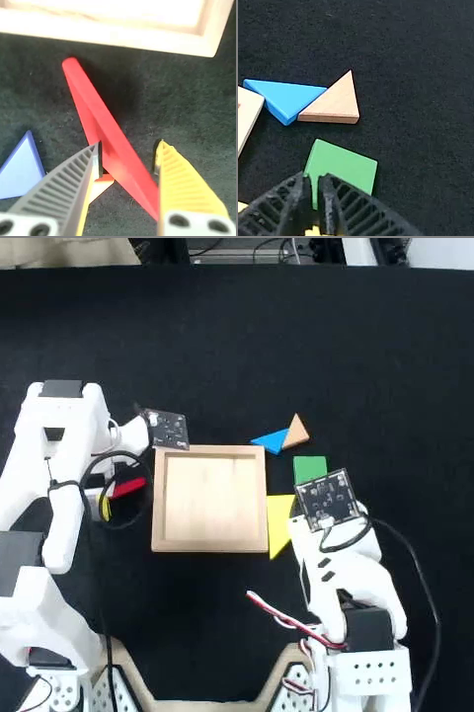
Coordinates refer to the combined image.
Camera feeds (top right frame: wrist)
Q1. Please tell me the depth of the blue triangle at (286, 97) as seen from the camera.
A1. It's about 20.8 centimetres away.

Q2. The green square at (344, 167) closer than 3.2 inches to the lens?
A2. no

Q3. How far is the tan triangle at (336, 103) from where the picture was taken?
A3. About 21.6 centimetres.

